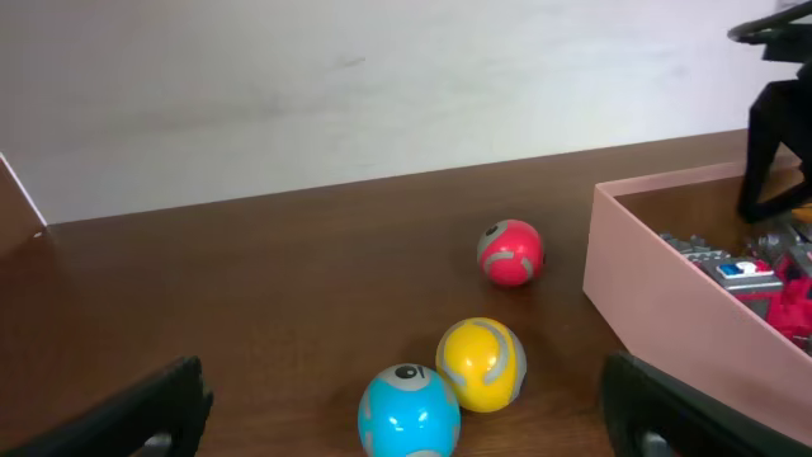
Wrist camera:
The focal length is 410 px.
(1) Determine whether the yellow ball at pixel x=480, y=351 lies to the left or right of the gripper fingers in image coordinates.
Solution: right
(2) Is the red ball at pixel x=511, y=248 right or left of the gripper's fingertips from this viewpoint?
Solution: right
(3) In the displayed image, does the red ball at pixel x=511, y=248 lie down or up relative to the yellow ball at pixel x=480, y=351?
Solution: up
